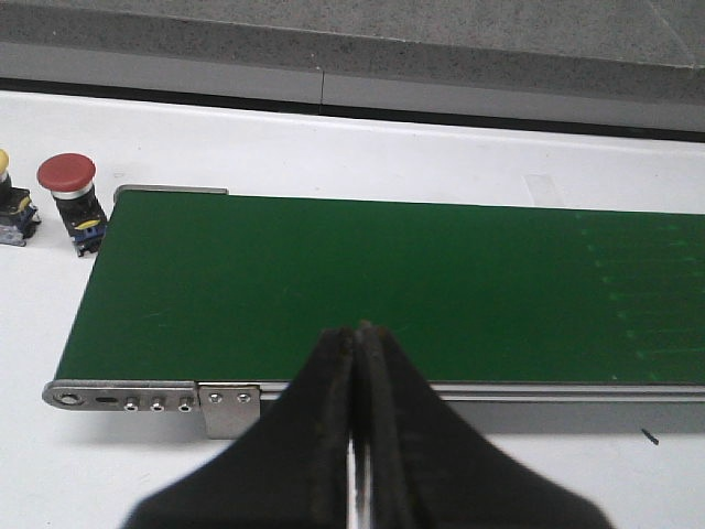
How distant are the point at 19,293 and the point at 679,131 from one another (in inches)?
26.81

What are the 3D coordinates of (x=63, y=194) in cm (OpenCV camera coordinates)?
(-20.6, -3.2, 38.7)

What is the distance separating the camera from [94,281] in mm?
338

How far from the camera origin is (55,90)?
0.568 m

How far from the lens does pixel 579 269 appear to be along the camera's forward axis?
0.384 metres

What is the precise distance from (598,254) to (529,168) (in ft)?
0.623

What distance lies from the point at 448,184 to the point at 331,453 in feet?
1.578

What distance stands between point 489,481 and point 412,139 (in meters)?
0.532

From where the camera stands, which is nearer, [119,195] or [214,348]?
[214,348]

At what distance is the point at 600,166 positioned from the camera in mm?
578

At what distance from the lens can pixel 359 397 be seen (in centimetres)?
10.6

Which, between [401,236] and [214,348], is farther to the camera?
[401,236]

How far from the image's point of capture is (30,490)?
0.316 metres

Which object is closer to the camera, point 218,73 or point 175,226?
point 175,226

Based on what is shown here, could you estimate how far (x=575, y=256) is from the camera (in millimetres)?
393

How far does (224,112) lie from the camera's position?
0.573 metres

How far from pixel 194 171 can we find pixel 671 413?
1.441ft

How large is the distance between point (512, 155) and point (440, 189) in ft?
0.340

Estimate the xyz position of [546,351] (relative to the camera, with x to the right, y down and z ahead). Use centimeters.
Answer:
(11.9, 6.8, 33.5)

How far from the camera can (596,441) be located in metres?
0.373

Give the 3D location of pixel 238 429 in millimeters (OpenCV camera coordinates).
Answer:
(-71, 117, 337)

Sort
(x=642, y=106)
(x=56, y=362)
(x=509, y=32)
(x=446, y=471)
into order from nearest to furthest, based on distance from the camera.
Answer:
(x=446, y=471) < (x=56, y=362) < (x=509, y=32) < (x=642, y=106)

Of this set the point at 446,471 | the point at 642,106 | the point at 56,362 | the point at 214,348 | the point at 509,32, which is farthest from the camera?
the point at 642,106
